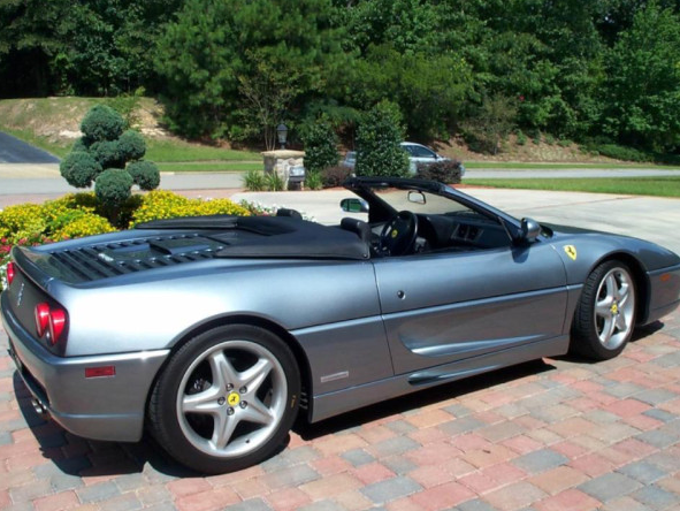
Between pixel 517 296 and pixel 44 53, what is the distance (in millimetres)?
49746

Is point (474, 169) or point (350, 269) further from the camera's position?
point (474, 169)

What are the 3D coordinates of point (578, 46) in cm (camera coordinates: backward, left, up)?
(-4815, -1636, 1434)

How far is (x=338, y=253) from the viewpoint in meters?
3.63

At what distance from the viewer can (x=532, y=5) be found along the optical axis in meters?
46.7

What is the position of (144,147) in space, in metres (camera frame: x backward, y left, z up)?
(-7.99, 2.22, 1.22)

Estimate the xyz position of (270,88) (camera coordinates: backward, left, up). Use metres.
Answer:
(-35.96, 3.52, 8.55)

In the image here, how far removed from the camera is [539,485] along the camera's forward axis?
316cm

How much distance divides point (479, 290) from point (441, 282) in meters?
0.28

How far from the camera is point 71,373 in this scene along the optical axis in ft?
9.67

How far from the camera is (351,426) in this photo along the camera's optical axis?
12.5 ft

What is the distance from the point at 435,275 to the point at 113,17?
47.0 meters

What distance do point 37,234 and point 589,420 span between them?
566 cm

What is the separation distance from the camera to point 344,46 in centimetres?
4103

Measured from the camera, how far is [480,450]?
11.5 feet

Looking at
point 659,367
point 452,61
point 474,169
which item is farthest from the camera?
point 452,61

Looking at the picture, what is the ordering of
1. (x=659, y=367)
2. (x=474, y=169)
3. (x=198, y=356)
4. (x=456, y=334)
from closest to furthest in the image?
(x=198, y=356) < (x=456, y=334) < (x=659, y=367) < (x=474, y=169)

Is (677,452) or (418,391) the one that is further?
(418,391)

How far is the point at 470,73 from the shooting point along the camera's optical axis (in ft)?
139

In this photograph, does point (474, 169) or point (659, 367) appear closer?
point (659, 367)

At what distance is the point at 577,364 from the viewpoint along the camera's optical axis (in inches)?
187

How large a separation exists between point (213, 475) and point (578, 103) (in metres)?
50.0

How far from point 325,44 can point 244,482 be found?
35.9 m
